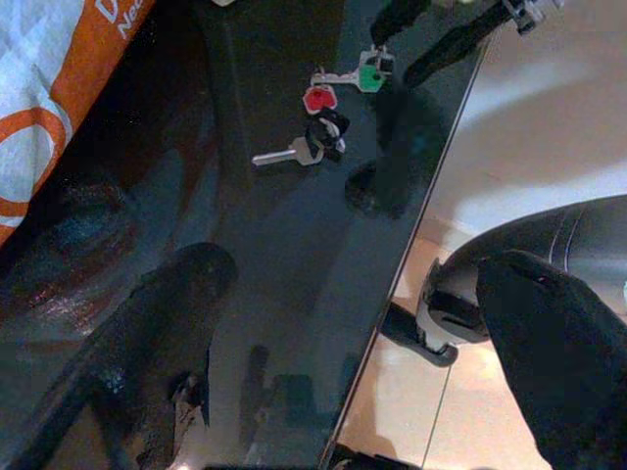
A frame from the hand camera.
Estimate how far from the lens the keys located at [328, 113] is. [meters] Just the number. 0.265
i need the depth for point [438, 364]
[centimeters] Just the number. 83.7
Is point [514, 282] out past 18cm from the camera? no
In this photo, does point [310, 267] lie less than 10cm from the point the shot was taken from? no
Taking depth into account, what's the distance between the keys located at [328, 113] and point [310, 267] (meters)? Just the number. 0.106
